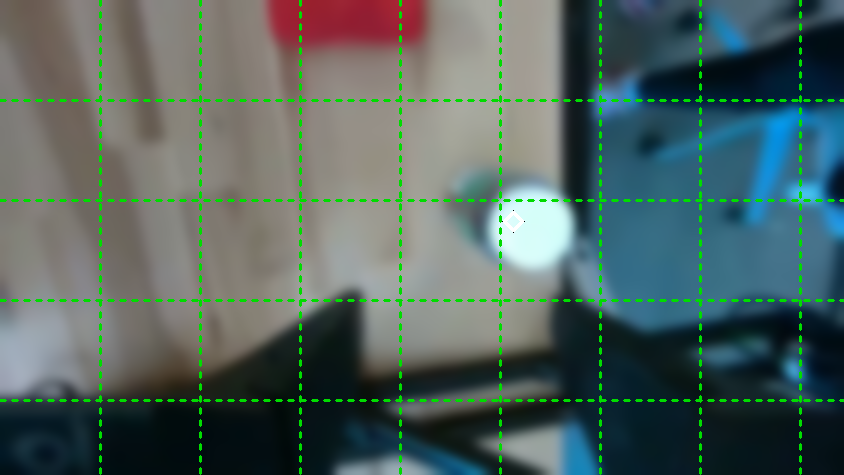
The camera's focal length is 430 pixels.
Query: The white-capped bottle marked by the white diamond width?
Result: Probably around 2.4 in.
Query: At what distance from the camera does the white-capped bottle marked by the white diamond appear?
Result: The depth is 10.3 in.
